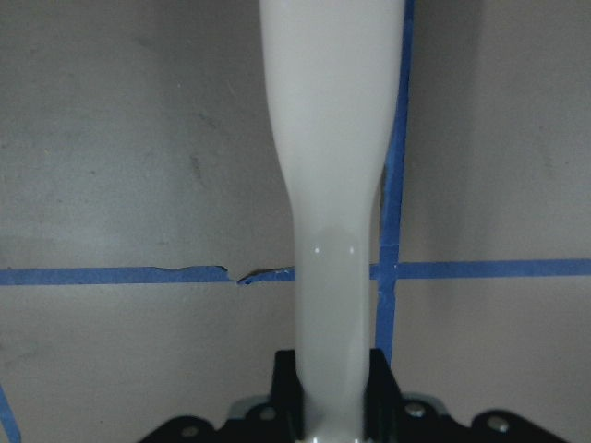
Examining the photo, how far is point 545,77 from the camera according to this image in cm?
18.2

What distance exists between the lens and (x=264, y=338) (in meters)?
0.242

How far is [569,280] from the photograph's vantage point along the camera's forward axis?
0.223m

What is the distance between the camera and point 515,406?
260mm

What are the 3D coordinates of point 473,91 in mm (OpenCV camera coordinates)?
(75, -55, 185)

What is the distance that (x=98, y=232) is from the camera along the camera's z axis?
21.7cm

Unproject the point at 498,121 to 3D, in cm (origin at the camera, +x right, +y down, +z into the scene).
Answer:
(8.8, -4.3, 19.0)

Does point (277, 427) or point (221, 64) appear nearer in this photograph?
point (277, 427)

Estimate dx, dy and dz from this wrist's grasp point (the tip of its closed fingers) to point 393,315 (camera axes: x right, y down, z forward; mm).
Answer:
(40, -7, 74)

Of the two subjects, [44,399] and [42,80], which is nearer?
[42,80]

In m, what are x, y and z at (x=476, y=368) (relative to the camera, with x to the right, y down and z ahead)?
(0.103, 0.088, 0.249)

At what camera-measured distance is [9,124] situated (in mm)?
195

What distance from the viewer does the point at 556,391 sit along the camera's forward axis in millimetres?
255

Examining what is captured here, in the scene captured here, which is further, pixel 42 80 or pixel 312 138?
pixel 42 80

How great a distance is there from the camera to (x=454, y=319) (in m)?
0.234

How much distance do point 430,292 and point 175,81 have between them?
16.4 cm

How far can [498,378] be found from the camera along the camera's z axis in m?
0.251

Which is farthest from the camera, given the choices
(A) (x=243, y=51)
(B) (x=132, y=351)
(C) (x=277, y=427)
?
(B) (x=132, y=351)

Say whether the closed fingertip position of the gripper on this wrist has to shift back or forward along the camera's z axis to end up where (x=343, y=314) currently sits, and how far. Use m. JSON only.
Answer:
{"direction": "back", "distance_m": 0.022}

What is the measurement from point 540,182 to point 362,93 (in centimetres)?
11.7

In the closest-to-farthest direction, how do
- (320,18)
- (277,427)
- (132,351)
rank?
(277,427) → (320,18) → (132,351)

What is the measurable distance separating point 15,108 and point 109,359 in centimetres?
14.7

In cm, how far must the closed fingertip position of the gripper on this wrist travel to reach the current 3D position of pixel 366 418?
2.3

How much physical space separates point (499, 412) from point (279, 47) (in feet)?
0.396

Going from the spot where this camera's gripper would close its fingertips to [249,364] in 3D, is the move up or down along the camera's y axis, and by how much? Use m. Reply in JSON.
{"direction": "down", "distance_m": 0.025}

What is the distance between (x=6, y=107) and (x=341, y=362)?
18.4 cm

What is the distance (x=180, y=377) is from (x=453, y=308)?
6.45 inches
